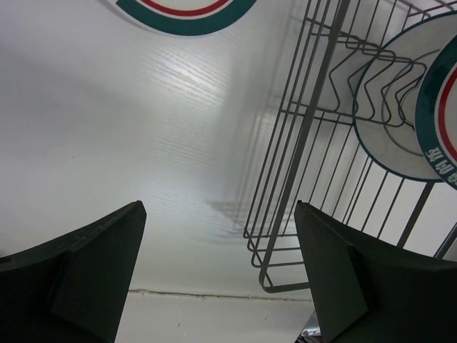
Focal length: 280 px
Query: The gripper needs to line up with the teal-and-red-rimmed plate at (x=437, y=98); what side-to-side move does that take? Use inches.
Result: Right 9.4 in.
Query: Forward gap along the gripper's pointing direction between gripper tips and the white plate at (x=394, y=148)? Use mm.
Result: 170 mm.
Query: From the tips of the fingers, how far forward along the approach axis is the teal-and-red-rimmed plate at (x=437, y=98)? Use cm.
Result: 17.7 cm.
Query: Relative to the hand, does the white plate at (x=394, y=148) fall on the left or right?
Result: Right.
